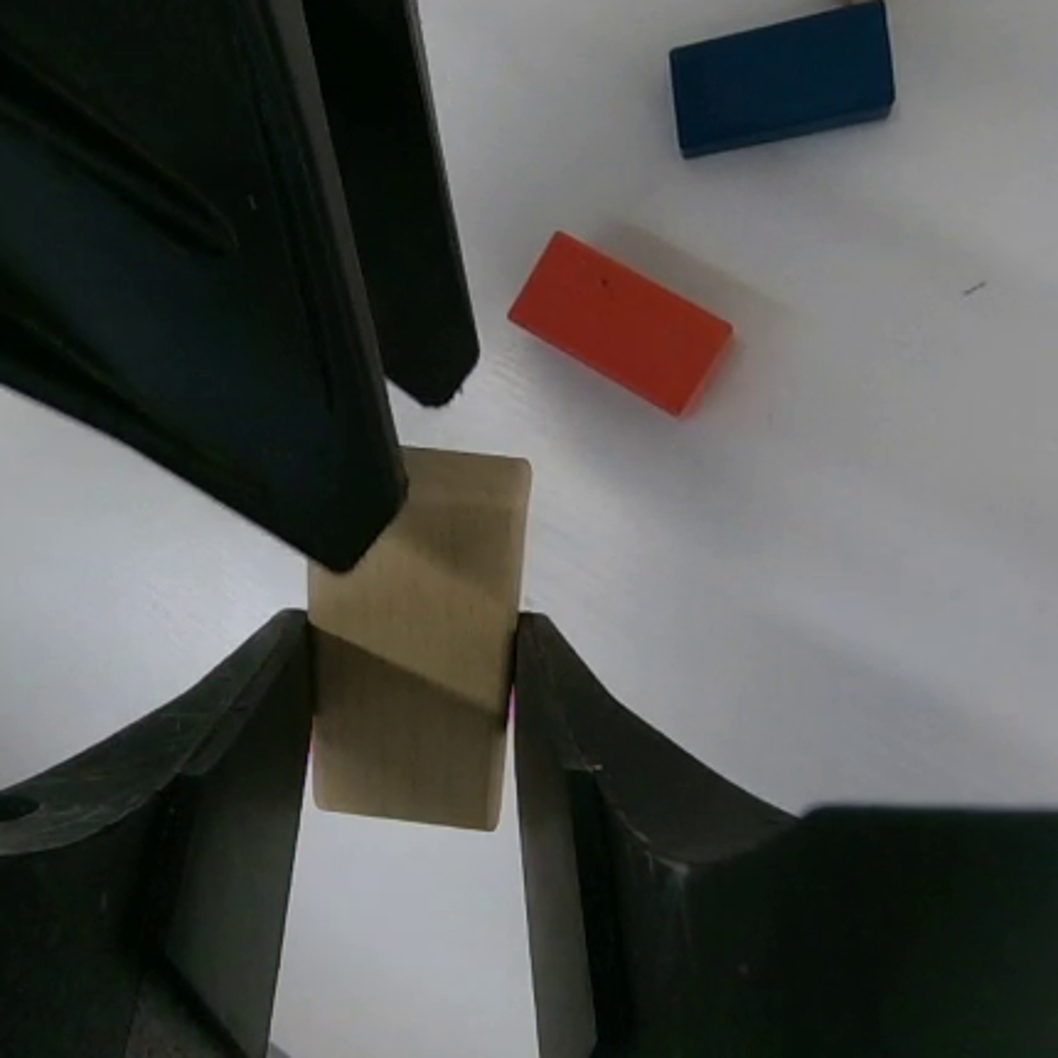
(1) If you pan a magnifier upward starting at the photo's bottom edge, which of the blue block at (x=803, y=75) or the pale wood block at (x=414, y=628) does it pass over first?
Solution: The pale wood block
(2) If you stuck a marker halfway between the blue block at (x=803, y=75) and the orange-red block at (x=584, y=301), which side of the marker would the blue block at (x=803, y=75) be on, left or right?
Solution: Right
(3) In a horizontally flipped copy of this photo, which side would the blue block at (x=803, y=75) be on compared with the orange-red block at (x=584, y=301), right or left?
Solution: Left
(4) Suppose you tipped the photo onto its side so its top edge faced right. Which of the orange-red block at (x=584, y=301) or the blue block at (x=803, y=75) would sit nearer the left edge?
Solution: The orange-red block
